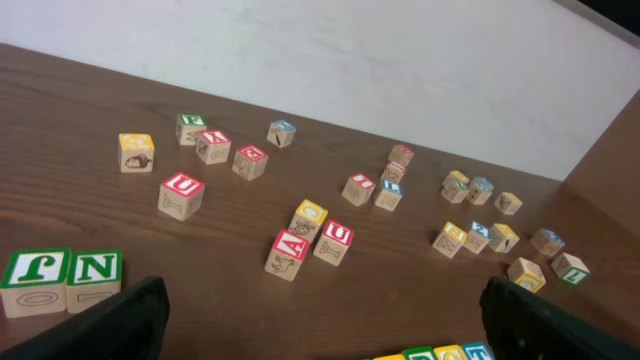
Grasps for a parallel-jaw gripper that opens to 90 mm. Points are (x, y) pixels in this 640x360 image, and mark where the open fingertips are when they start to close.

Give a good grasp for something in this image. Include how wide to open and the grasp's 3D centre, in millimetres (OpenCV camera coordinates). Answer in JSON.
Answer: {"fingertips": [[230, 179], [268, 161]], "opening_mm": 76, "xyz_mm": [-91, -14, 415]}

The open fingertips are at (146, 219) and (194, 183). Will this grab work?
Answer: Yes

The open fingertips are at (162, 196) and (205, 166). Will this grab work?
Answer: No

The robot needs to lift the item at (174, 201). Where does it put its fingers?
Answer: [[158, 192], [203, 215]]

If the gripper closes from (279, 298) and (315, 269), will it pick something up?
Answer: No

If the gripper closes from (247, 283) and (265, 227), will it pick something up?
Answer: No

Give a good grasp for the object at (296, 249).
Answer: [[259, 250], [309, 272]]

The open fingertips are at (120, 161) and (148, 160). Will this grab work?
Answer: No

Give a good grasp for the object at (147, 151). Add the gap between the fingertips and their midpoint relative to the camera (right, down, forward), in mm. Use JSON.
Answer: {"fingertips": [[106, 159], [161, 160]], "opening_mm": 53, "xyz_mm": [-204, -22, 351]}

